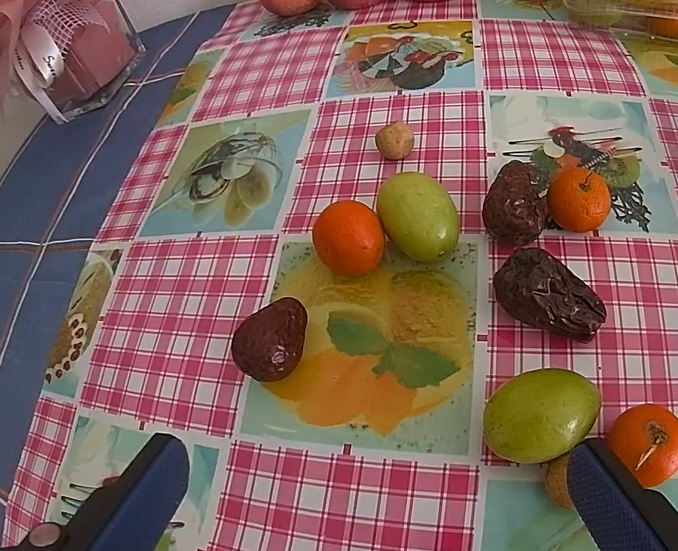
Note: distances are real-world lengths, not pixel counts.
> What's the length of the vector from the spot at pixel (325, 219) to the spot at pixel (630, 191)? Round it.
0.18 metres
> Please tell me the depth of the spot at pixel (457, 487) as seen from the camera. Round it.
0.18 metres
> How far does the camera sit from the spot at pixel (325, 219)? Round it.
0.23 metres
